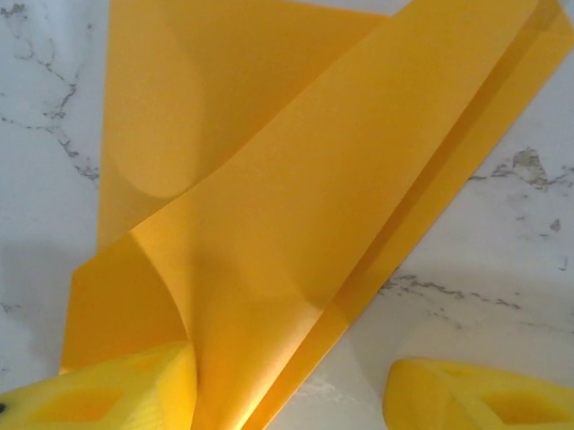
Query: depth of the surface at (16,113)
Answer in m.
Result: ~0.102 metres
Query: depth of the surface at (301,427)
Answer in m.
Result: ~0.097 metres
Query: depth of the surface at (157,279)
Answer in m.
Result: ~0.095 metres
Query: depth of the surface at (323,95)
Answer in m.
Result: ~0.078 metres
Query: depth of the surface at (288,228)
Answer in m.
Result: ~0.083 metres
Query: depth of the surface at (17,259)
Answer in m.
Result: ~0.110 metres
